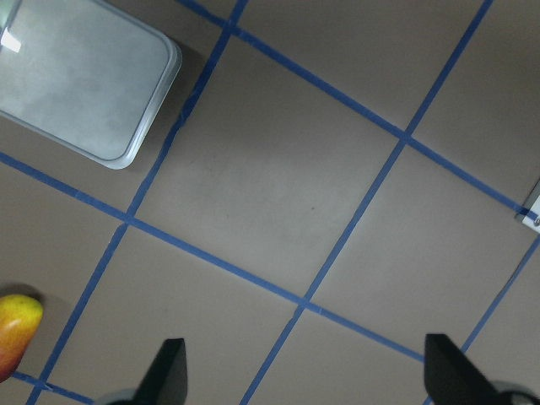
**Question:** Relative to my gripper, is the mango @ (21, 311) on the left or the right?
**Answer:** Confirmed: left.

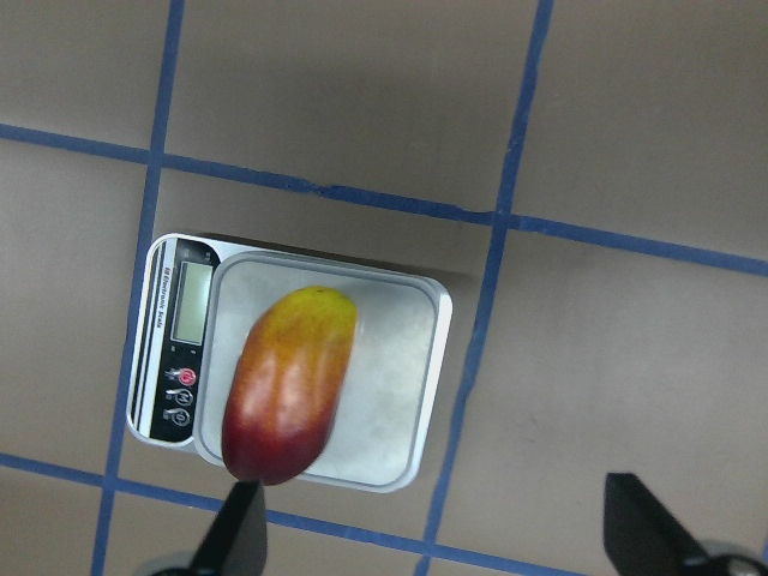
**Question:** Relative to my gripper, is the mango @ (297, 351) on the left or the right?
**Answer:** Confirmed: left.

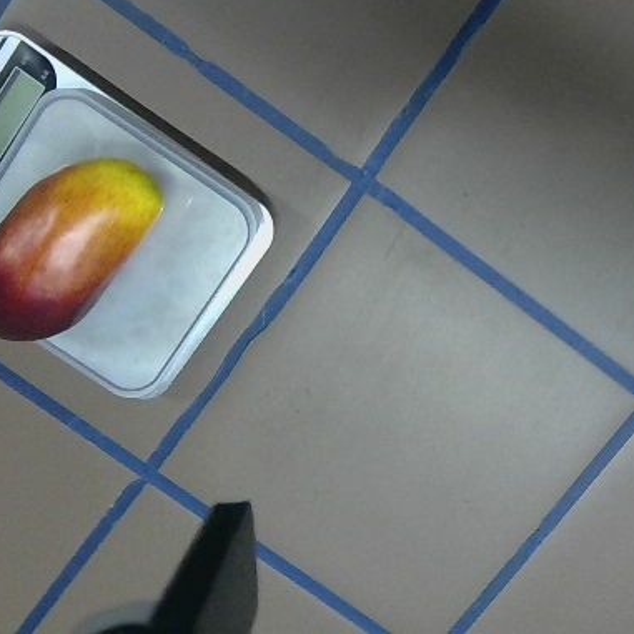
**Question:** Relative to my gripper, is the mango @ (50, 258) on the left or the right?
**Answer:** Confirmed: left.

